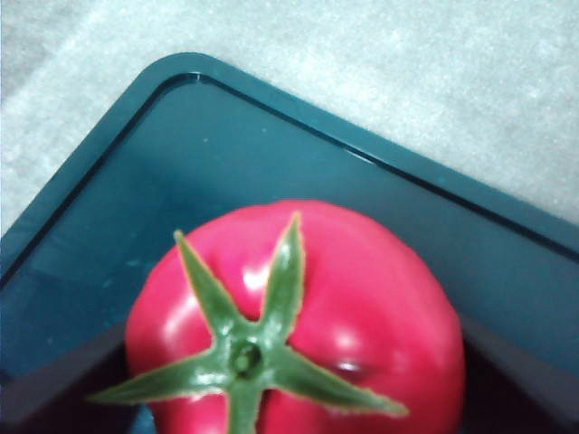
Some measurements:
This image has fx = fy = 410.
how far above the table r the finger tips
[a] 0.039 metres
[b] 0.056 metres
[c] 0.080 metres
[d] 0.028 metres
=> d
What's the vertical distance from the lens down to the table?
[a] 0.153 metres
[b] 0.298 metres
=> a
